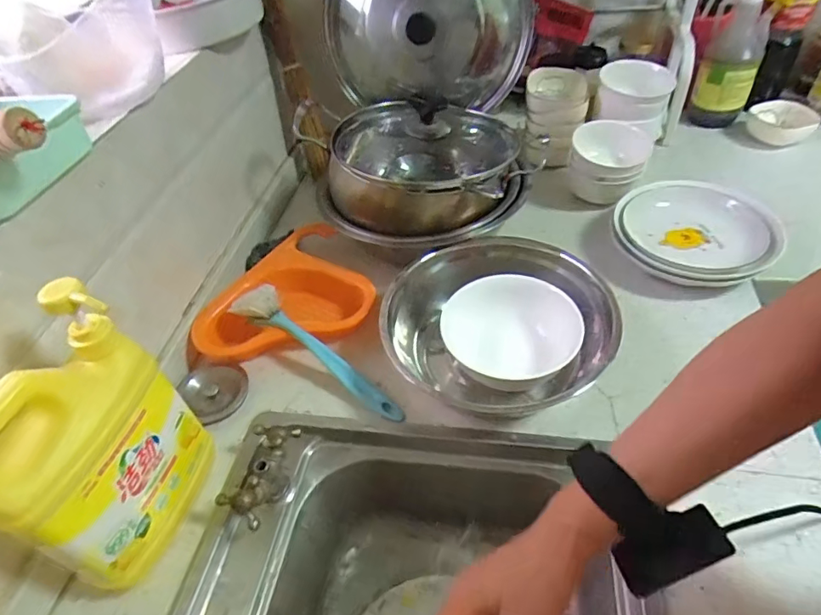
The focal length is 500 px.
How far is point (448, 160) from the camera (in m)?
0.63
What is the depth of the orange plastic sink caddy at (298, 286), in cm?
65.9
